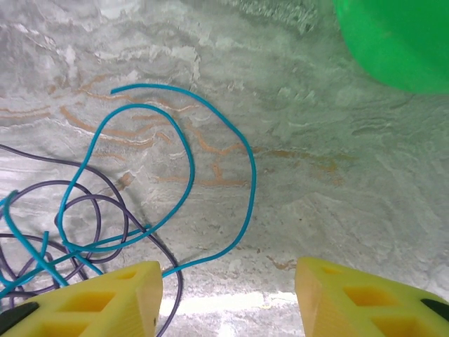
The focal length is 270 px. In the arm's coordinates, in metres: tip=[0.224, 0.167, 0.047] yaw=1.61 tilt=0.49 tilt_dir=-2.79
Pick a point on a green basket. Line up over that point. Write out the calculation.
Green basket: pixel (417, 67)
Spot straight below the gripper: (240, 246)
Error right in the image ≈ 0.062 m
Error up in the image ≈ 0.065 m
Image right, in the arm's axes = (cos(yaw), sin(yaw)) = (cos(1.61), sin(1.61)) = (-0.039, 0.999)
Image up, in the arm's axes = (-sin(yaw), cos(yaw)) = (-0.999, -0.039)
Move = error right × image right + error up × image up = 0.062 × (-0.039, 0.999) + 0.065 × (-0.999, -0.039) = (-0.067, 0.059) m
New position = tip + move = (0.224, 0.167) + (-0.067, 0.059) = (0.157, 0.226) m
Distance to move = √((-0.067)² + 0.059²) = 0.089 m
Lined up to begin with (within 0.02 m)? 0.089 ≥ 0.02, so no
